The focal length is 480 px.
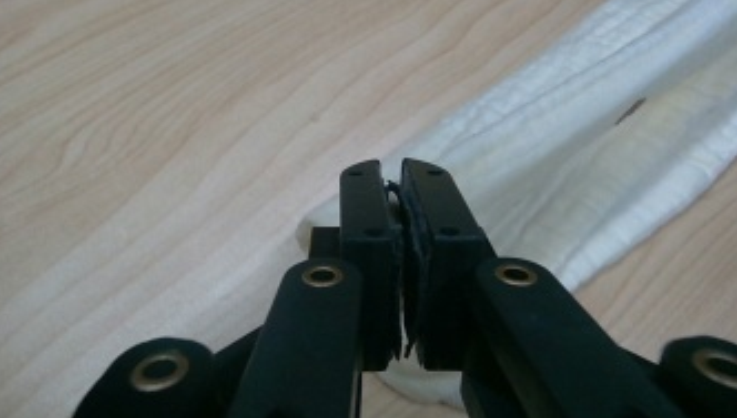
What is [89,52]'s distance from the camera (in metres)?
0.203

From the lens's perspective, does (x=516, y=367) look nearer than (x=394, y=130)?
Yes

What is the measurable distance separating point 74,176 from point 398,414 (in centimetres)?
13.9

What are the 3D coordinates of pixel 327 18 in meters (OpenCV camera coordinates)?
(-0.019, -0.086, 0.218)

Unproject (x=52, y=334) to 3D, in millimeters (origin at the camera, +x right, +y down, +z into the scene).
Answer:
(-96, 38, 143)

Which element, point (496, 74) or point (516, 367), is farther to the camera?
point (496, 74)

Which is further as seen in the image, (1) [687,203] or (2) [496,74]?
(2) [496,74]

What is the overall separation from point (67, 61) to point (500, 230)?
189mm

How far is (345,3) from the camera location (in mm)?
224

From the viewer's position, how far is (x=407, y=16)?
0.221 m

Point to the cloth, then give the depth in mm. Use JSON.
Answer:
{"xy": [598, 130], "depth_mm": 184}

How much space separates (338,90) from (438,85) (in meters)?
0.041

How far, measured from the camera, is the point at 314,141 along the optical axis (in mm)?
183

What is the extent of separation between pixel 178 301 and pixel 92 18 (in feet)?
0.482

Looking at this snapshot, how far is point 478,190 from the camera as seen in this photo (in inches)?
6.54

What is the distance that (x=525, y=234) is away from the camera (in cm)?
16.6

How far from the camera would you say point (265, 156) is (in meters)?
0.178

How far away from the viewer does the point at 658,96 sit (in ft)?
0.643
